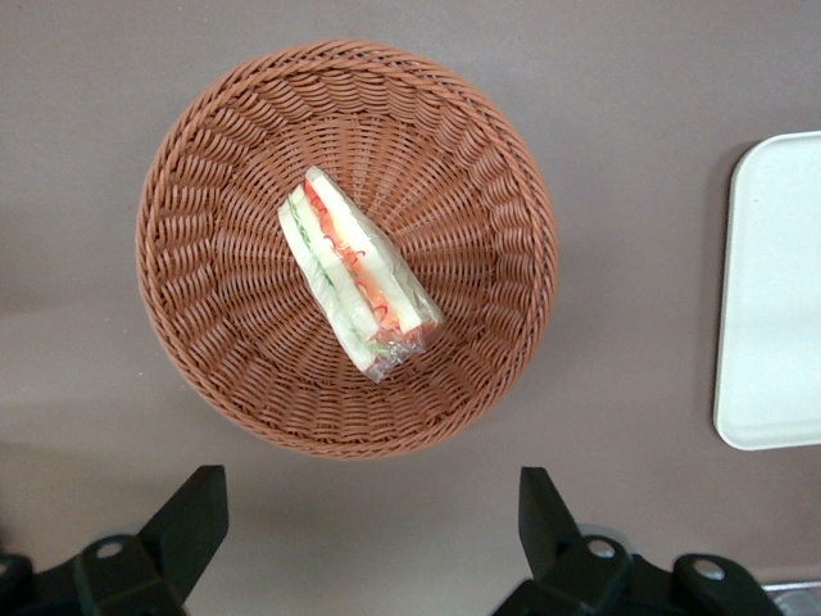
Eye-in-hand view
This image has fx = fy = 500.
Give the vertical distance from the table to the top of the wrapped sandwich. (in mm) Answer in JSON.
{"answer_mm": 130}
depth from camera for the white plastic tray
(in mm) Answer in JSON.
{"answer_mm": 429}
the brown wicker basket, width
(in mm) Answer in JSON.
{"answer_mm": 287}
